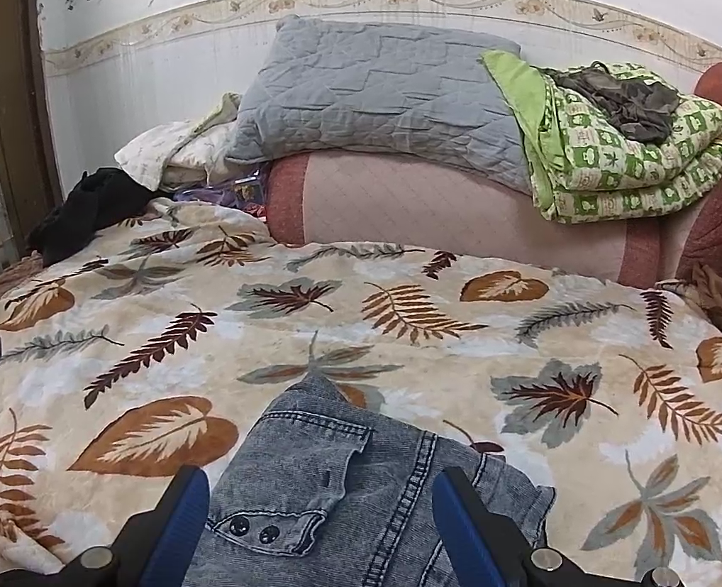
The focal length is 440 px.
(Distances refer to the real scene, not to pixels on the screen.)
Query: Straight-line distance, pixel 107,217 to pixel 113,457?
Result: 71.4 centimetres
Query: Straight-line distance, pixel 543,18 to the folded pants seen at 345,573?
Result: 111.0 centimetres
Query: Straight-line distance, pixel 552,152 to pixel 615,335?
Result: 29.9 centimetres
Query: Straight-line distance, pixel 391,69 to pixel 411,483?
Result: 76.4 centimetres
